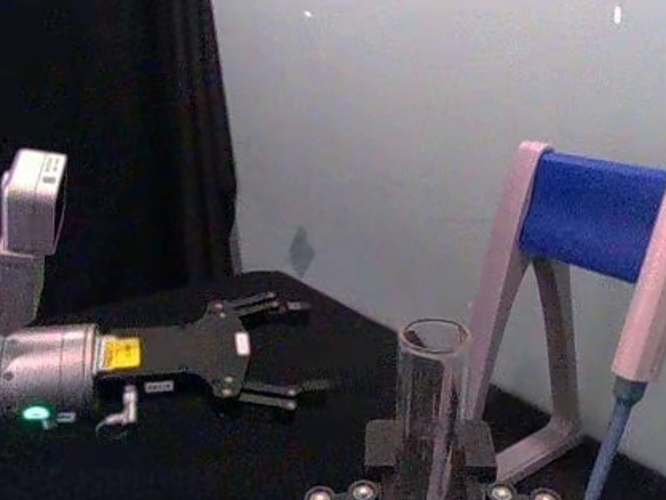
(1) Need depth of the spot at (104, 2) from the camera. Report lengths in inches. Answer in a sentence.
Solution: The camera is separated from the spot at (104, 2) by 36.7 inches.
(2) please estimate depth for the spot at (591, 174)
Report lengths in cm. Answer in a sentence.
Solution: The spot at (591, 174) appears at a camera distance of 38.1 centimeters.
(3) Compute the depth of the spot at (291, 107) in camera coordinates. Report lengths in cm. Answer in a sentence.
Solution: Seen from the camera, the spot at (291, 107) lies at a depth of 86.6 centimeters.
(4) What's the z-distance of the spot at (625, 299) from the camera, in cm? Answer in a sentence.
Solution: Relative to the camera, the spot at (625, 299) sits at a depth of 49.7 centimeters.
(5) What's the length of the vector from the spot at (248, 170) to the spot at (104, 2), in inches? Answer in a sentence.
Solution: The spot at (248, 170) and the spot at (104, 2) are 12.3 inches apart.
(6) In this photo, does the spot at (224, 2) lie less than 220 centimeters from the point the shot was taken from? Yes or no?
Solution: Yes.
